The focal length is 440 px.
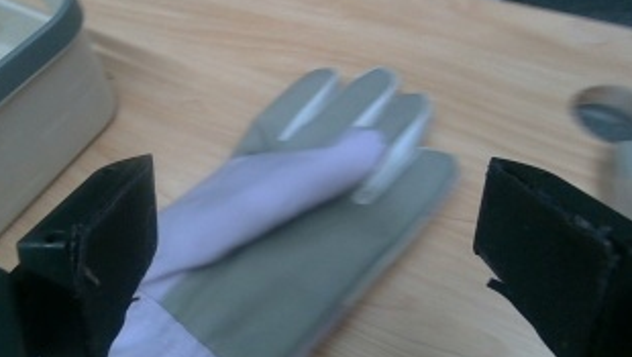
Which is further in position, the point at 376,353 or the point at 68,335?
the point at 376,353

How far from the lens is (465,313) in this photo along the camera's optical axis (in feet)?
0.71

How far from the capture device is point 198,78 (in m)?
0.31

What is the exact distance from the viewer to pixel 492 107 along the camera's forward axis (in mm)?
286

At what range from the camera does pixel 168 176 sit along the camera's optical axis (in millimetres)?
263

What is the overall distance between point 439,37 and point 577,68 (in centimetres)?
9.0

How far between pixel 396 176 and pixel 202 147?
121mm

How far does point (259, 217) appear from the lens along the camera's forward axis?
7.69 inches

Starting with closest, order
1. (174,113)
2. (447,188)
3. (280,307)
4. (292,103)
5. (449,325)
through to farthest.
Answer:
1. (280,307)
2. (449,325)
3. (447,188)
4. (292,103)
5. (174,113)

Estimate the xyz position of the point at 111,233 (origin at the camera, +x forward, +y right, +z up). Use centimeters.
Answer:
(7.1, -3.4, -0.9)

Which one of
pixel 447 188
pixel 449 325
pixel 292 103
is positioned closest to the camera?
pixel 449 325

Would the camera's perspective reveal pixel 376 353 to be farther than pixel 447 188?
No

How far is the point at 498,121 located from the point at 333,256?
0.14 meters

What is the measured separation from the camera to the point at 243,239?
19.7cm

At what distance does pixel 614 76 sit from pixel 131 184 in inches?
12.58

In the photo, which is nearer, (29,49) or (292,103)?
(29,49)

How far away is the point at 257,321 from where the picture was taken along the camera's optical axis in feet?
0.61

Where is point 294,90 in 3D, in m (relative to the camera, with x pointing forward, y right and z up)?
(0.273, -0.014, 0.054)

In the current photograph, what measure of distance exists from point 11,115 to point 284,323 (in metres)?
0.17

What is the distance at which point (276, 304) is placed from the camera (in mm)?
192

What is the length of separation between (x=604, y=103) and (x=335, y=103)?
0.543 ft

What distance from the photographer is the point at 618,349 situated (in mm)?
72

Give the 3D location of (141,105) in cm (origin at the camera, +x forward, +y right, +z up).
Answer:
(29.6, -12.1, 5.1)
